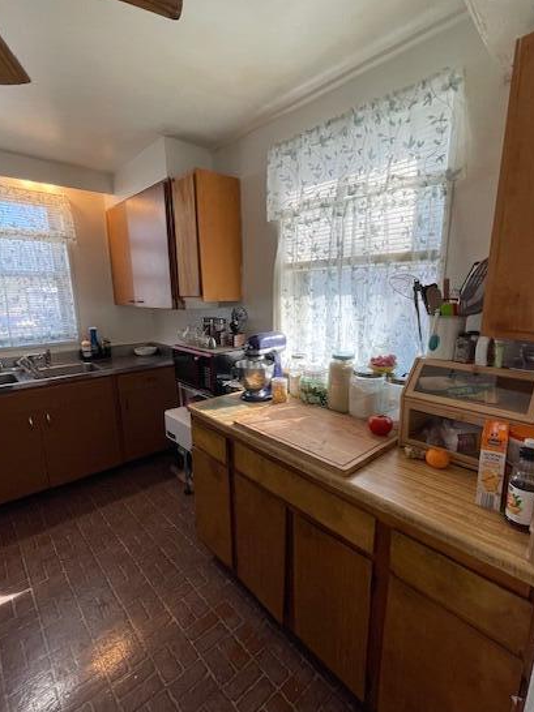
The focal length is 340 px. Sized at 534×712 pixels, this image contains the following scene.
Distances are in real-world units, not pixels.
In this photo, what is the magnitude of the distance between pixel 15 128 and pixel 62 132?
0.25m

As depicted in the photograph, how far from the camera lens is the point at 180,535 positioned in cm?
196

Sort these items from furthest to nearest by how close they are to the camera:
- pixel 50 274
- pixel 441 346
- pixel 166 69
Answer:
pixel 50 274, pixel 166 69, pixel 441 346

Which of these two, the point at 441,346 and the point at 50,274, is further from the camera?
the point at 50,274

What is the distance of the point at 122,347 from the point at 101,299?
457 millimetres

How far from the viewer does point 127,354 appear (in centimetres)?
320

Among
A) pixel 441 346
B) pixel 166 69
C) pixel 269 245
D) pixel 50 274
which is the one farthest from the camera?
pixel 50 274

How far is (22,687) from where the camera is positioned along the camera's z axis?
1212mm

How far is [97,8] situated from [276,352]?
1532 millimetres

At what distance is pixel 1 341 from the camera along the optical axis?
8.77 feet

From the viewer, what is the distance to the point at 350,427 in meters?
1.36

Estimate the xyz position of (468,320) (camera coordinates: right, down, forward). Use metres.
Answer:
(0.78, -0.14, 1.29)

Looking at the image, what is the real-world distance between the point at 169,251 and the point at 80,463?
1.62 m

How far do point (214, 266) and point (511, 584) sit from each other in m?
2.05

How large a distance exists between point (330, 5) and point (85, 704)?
2.61 m

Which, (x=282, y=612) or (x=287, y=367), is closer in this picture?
(x=282, y=612)

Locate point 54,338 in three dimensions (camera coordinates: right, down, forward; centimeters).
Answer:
(-176, -14, 289)

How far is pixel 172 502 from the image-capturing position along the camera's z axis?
7.41 ft

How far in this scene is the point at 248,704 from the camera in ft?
3.71

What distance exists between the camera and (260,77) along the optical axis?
1.69 m

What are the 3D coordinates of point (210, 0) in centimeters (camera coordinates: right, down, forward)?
(-19, -124, 124)

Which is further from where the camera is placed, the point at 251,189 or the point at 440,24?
the point at 251,189

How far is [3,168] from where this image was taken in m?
2.54
